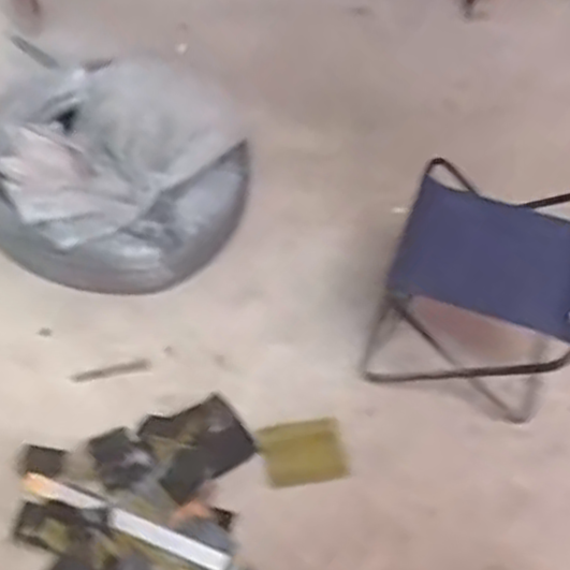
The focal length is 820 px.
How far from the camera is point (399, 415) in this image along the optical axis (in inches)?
60.88

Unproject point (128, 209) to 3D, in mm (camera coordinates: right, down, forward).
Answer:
(-285, -137, 1473)

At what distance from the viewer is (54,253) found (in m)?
1.47

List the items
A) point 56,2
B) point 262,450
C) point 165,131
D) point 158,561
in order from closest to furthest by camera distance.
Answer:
point 158,561 < point 262,450 < point 165,131 < point 56,2

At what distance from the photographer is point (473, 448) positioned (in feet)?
5.03

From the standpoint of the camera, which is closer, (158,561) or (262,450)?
(158,561)

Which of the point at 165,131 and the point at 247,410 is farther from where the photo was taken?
the point at 165,131

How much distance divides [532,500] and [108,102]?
1126mm

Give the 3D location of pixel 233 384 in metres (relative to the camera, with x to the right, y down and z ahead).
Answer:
(-0.096, 0.185, 1.522)

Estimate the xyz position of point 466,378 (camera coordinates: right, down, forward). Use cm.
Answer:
(31.4, 16.2, 146.3)

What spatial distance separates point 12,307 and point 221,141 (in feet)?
1.74

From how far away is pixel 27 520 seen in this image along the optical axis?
132.4 cm

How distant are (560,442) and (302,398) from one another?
465 mm

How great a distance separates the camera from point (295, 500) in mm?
1401

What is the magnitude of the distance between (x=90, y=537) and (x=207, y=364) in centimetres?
36.5

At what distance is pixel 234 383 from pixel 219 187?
37.3 centimetres

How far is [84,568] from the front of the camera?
129.4 cm

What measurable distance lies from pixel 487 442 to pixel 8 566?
2.817 feet

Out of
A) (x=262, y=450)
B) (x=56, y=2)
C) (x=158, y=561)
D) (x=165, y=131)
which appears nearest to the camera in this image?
(x=158, y=561)

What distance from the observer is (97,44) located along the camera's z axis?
6.627 feet

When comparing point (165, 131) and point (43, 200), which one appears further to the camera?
point (165, 131)

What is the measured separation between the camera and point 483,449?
1532 mm

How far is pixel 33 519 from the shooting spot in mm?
1327
